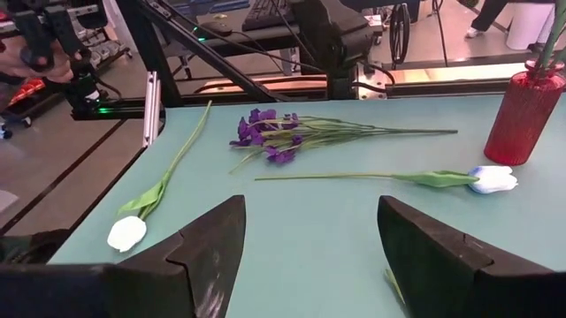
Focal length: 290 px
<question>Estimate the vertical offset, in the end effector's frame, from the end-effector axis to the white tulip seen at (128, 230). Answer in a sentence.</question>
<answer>For the arm to point straight at the white tulip seen at (128, 230), its up/down shift in the end effector's frame is 15.4 centimetres down.</answer>
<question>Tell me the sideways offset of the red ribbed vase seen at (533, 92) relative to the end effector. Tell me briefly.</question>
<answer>About 27.2 centimetres right.</answer>
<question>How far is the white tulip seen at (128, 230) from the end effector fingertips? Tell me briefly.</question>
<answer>33.8 centimetres from the fingertips.</answer>
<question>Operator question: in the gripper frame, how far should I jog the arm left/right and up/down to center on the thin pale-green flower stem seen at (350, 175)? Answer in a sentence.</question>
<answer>It's 8.1 centimetres right and 10.9 centimetres down in the gripper's frame.</answer>
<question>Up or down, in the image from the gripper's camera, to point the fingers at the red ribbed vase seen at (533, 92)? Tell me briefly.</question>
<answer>Up.</answer>
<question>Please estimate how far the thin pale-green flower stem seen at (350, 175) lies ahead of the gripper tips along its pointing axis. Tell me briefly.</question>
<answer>Around 28.4 centimetres forward.</answer>
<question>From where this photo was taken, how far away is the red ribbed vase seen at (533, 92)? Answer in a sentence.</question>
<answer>That's 32.5 centimetres.</answer>
